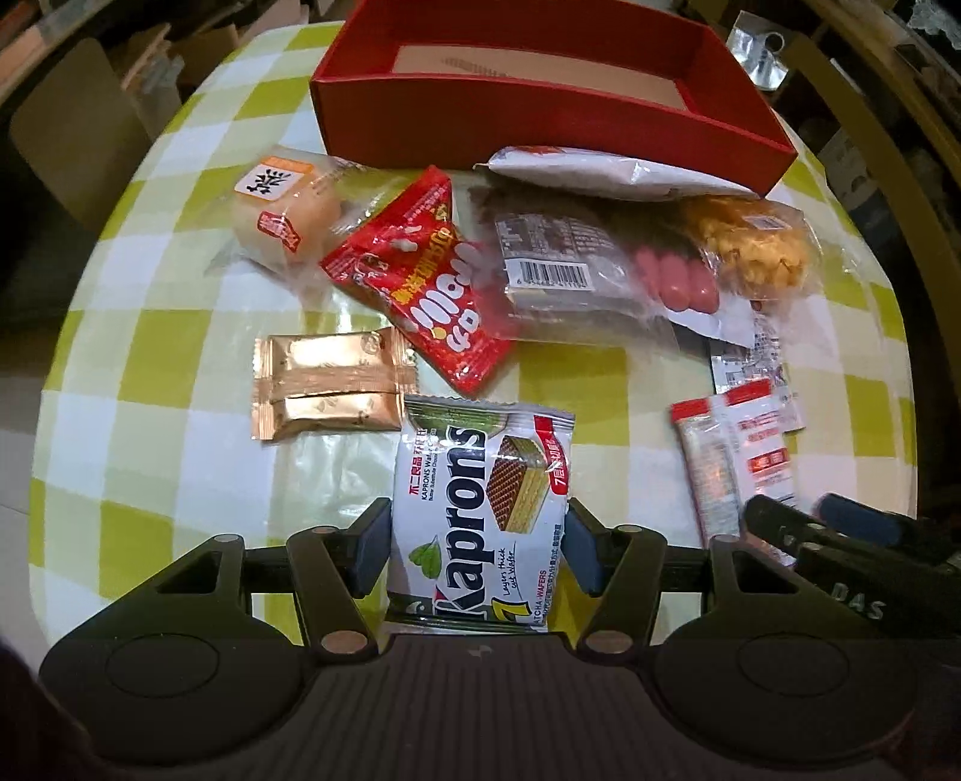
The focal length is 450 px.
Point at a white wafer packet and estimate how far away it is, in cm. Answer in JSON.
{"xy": [480, 509], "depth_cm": 13.9}
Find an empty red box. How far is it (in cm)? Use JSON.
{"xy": [560, 126], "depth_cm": 20.8}
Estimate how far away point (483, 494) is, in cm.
14.0
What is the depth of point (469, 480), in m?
0.141
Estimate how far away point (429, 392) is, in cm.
20.8
